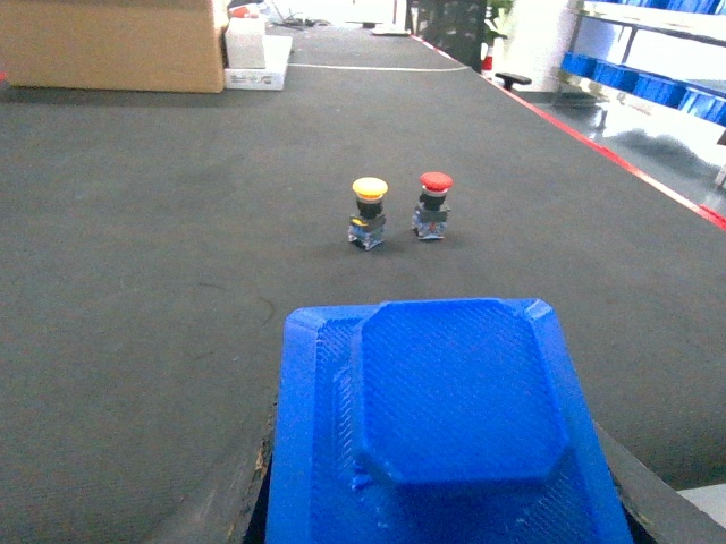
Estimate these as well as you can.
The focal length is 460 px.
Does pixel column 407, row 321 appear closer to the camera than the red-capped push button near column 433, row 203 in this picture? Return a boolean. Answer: true
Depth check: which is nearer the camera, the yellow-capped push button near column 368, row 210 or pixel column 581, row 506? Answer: pixel column 581, row 506
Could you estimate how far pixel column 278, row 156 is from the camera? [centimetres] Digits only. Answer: 78.4
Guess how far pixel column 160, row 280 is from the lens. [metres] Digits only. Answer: 0.481
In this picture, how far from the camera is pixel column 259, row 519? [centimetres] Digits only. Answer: 6.2
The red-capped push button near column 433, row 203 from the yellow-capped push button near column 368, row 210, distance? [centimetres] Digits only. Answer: 8.4
